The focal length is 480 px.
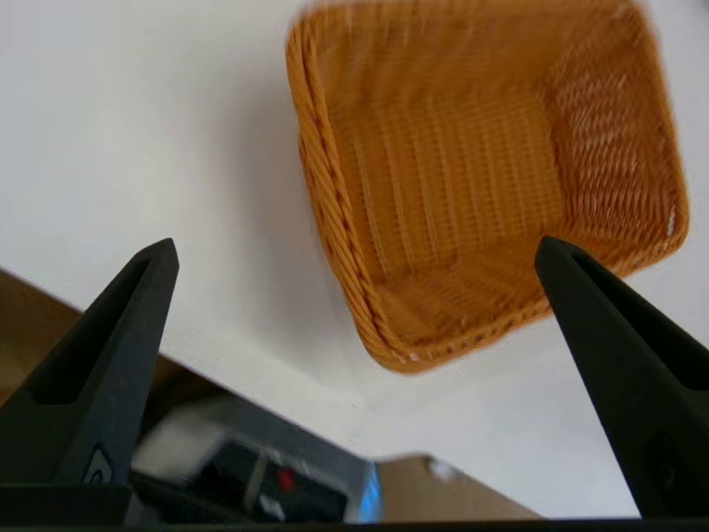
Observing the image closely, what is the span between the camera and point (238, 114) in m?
0.30

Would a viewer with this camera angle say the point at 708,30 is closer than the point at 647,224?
No

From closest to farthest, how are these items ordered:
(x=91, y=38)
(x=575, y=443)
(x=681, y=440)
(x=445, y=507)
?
(x=681, y=440), (x=91, y=38), (x=445, y=507), (x=575, y=443)

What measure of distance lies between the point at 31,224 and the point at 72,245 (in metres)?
0.02

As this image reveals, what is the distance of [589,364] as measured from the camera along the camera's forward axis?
0.10 m

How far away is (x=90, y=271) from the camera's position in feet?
0.85

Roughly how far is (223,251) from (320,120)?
0.357 feet

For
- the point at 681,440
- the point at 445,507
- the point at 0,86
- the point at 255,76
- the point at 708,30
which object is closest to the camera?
the point at 681,440

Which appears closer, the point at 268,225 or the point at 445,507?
the point at 268,225

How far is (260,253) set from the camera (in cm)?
30.4

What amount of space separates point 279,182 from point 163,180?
0.238 ft

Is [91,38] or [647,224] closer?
[91,38]

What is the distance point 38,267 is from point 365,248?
0.652ft

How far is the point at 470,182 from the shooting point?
0.38 m

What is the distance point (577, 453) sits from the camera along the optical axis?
0.43 metres

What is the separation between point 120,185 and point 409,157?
7.73 inches

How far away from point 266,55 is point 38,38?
0.13 m

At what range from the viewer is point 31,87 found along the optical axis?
0.25m

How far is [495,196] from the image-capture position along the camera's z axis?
389 millimetres

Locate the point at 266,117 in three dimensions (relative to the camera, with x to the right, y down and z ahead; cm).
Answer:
(-5.8, -9.7, 30.9)

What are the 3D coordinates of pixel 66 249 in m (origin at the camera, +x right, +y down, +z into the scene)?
(-0.159, -0.009, 0.253)

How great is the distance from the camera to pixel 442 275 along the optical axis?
1.149ft

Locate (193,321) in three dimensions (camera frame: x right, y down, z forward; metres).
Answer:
(-0.098, 0.033, 0.284)
